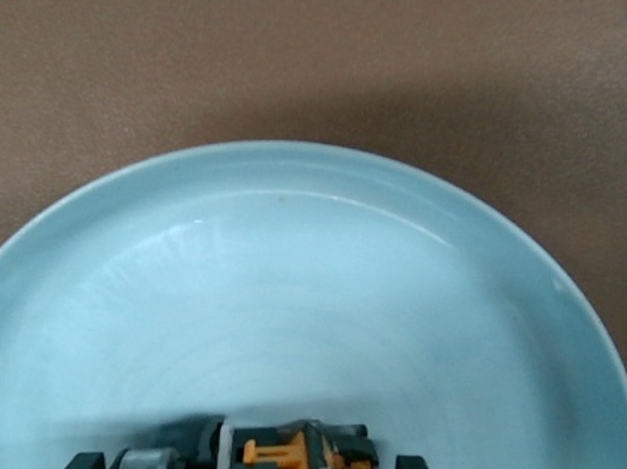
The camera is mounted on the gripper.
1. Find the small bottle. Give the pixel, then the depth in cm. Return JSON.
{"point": null, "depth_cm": null}
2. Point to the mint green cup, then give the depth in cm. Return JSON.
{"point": null, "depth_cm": null}
